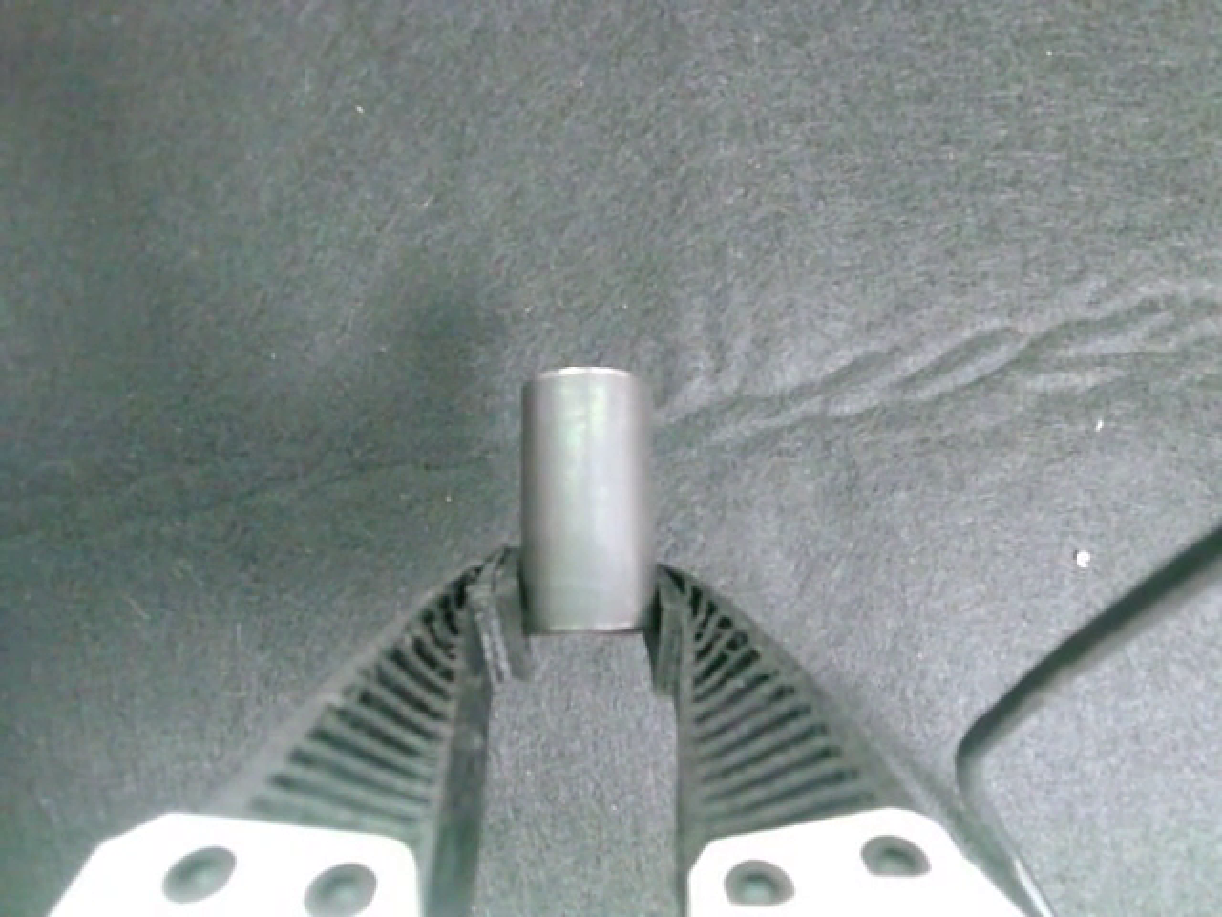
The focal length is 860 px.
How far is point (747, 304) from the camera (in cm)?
17.0
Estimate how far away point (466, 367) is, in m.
0.169
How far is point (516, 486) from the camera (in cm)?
16.9
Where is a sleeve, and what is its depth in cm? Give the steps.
Pixel: (589, 476)
Edge pixels: (582, 367), (588, 630)
Span in pixels = √((588 − 582)² + (630 − 367)²) = 263 px
Real span ≈ 3.9 cm
Distance from the camera = focal length × real span / span in pixels = 860 × 3.9 / 263 = 12.8 cm
